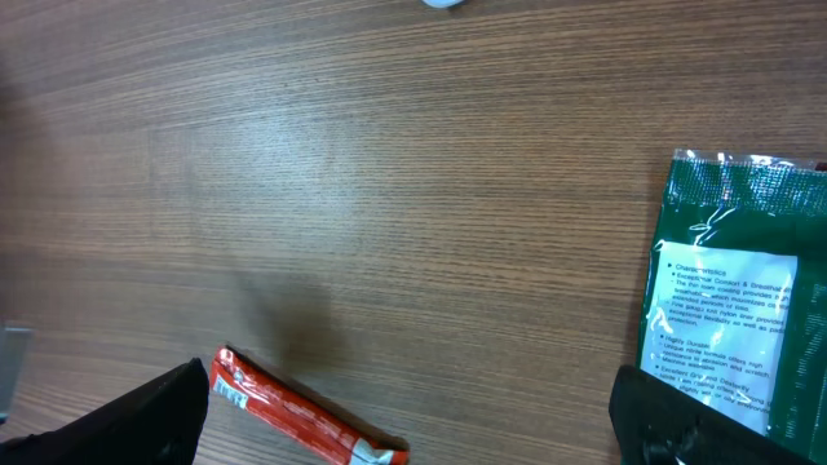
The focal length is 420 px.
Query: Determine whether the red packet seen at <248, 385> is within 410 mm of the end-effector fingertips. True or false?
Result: True
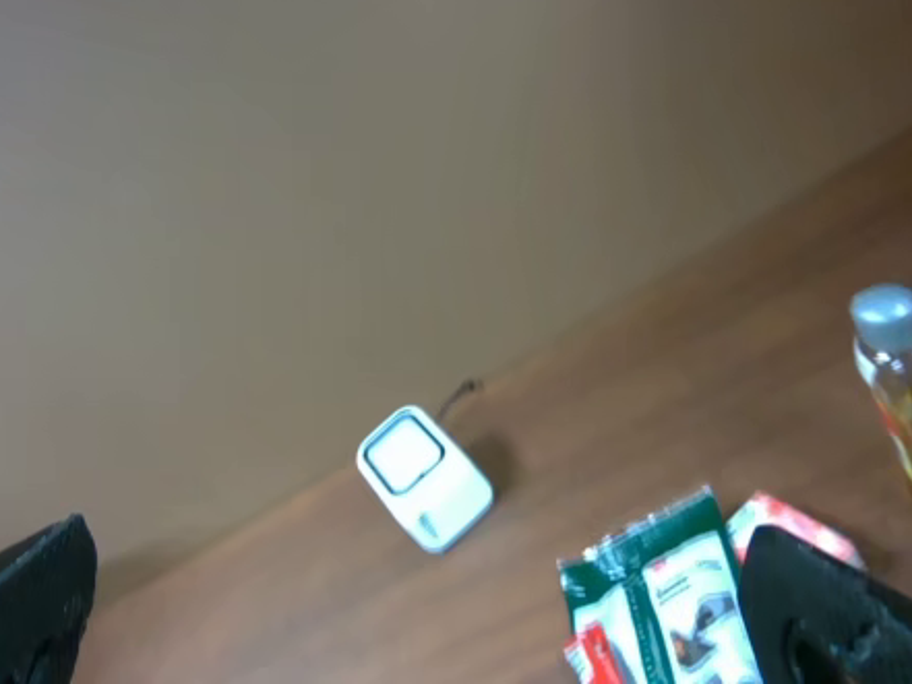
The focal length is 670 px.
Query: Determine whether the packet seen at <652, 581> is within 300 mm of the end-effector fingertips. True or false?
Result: False
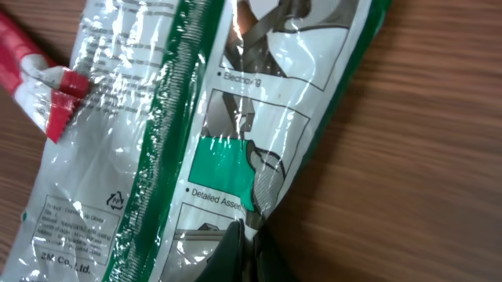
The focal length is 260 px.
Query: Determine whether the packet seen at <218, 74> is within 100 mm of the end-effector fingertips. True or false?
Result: True
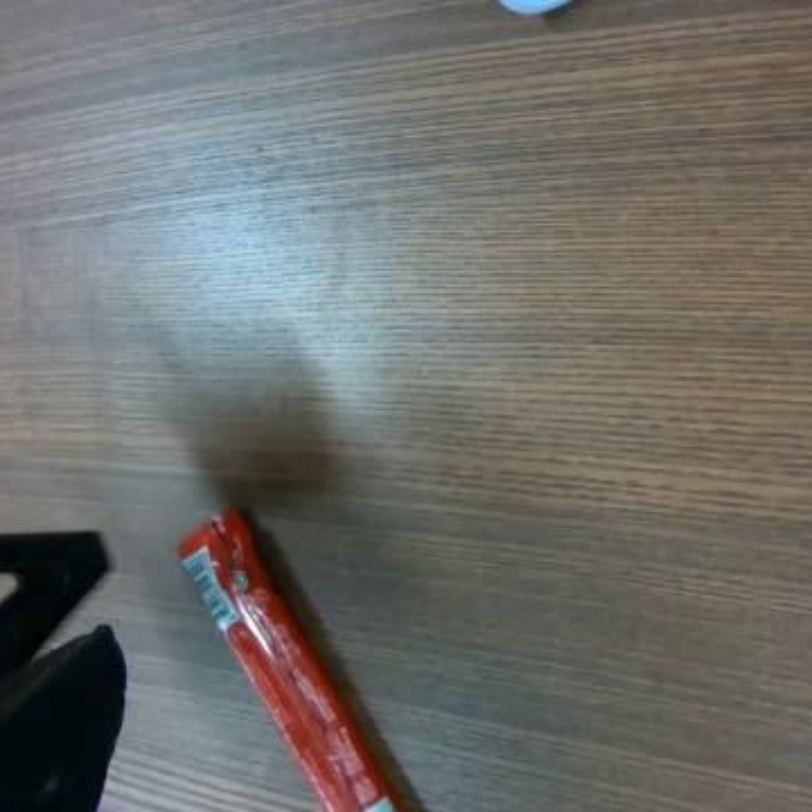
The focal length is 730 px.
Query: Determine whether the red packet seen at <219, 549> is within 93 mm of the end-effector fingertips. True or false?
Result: False
